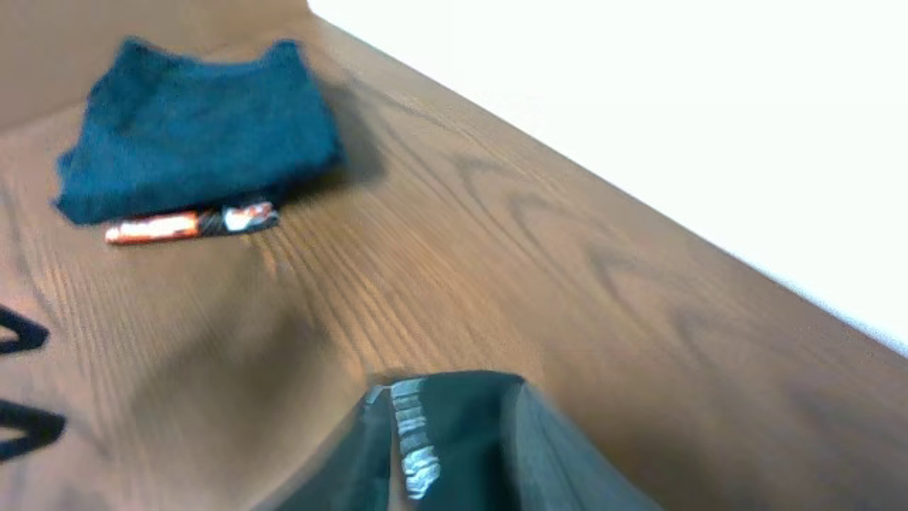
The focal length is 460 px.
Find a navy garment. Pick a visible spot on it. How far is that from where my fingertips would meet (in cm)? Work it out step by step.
Where the fingertips would meet: pixel (448, 422), depth ≈ 9.5 cm
Navy garment: pixel (206, 134), depth ≈ 48.9 cm
Forward = object depth - fingertip depth = 48.9 - 9.5 = 39.4 cm
Right of the fingertips ≈ -26.0 cm
Down from the fingertips ≈ -16.2 cm
Straight-line distance = sqrt(forward^2 + right^2 + down^2) = sqrt(39.4^2 + (-26.0)^2 + (-16.2)^2) = 49.9 cm
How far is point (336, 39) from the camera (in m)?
0.761
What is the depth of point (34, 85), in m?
0.662
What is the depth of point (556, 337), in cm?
40.0
